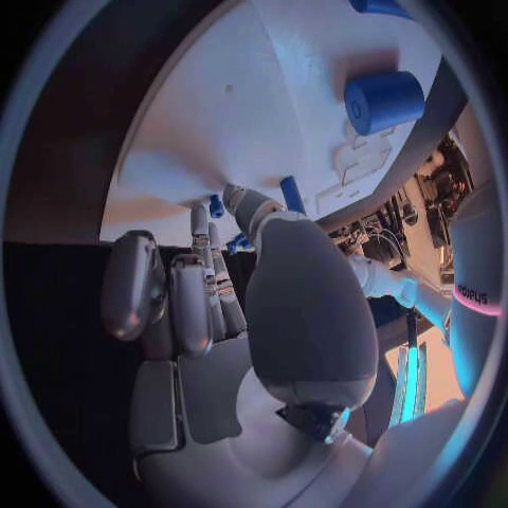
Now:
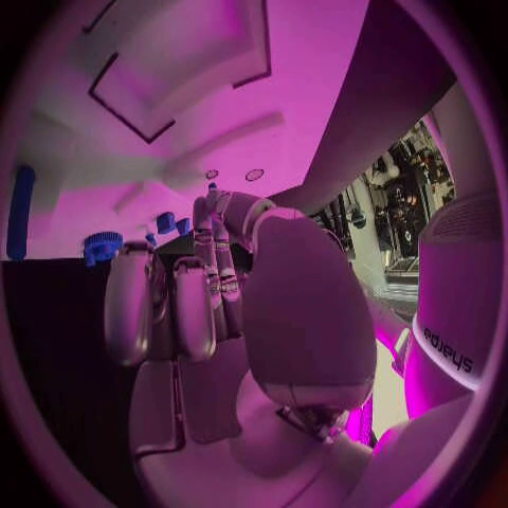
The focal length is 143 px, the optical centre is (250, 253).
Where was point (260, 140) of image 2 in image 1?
[363, 178]
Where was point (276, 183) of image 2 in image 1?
[359, 196]
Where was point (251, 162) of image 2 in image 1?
[355, 187]
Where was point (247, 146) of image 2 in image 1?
[358, 181]
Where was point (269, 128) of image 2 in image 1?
[368, 173]
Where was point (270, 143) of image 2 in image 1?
[366, 178]
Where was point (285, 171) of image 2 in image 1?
[365, 189]
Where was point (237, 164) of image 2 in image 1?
[350, 189]
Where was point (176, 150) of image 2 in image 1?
[332, 183]
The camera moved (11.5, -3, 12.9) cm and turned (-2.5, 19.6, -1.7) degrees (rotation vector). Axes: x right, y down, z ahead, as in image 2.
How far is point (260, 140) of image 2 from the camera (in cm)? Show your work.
In image 1: (363, 178)
Lens distortion: too large to triangulate
Depth by eye ≈ 10.9 cm
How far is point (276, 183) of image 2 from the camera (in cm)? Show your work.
In image 1: (359, 196)
Lens distortion: too large to triangulate
Depth by eye ≈ 21.0 cm
